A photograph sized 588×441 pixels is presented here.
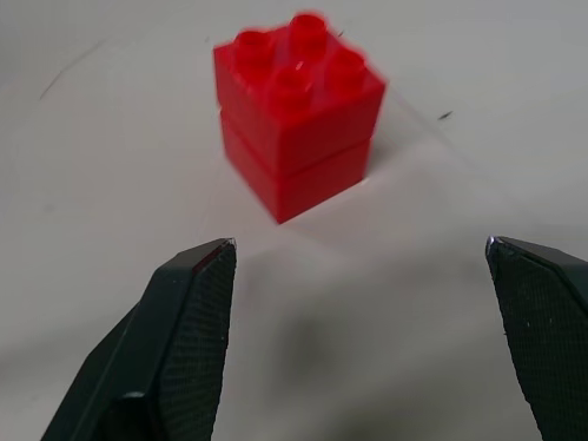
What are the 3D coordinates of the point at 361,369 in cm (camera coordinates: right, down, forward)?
(1.7, 3.6, 11.4)

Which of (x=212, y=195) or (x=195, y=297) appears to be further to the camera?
(x=212, y=195)

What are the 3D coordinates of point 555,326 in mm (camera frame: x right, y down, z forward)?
(42, 17, 72)

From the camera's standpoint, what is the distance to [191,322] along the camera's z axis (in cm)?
7.1

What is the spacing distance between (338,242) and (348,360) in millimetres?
36

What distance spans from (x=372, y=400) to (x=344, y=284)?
0.105 feet

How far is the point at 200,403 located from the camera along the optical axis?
0.074 m

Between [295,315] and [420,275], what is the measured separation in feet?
0.125

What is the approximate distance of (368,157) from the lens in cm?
15.7

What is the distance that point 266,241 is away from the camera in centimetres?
13.8

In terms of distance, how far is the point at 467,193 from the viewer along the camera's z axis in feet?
0.490

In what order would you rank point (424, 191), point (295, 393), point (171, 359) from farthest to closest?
point (424, 191)
point (295, 393)
point (171, 359)

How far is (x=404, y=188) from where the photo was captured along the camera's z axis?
15.0cm

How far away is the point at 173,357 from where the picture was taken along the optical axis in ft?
0.212

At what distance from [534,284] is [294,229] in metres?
0.075

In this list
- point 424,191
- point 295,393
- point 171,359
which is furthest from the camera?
point 424,191

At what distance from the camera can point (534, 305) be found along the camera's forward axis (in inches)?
3.13

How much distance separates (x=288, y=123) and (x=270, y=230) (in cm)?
4.0

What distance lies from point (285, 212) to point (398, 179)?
4.1cm

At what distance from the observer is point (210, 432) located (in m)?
0.079

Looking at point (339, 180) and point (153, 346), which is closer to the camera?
point (153, 346)

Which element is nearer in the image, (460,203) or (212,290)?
(212,290)

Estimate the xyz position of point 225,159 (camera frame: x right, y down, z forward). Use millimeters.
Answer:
(-22, -20, 154)
